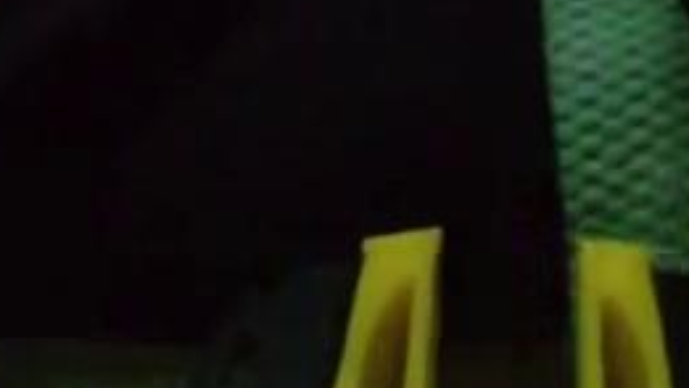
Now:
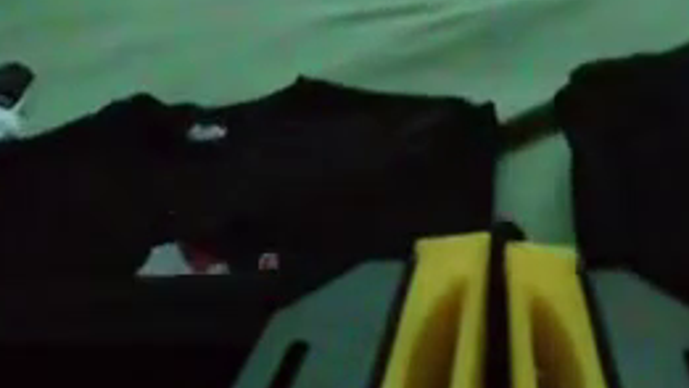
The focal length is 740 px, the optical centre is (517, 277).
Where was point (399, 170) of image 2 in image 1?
out of view
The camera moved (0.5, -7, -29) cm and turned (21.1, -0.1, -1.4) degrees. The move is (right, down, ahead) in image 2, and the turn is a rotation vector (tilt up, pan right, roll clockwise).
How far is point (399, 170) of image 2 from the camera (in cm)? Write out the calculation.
Match in image 1: out of view, so can't triangulate
Depth ~ 64.9 cm
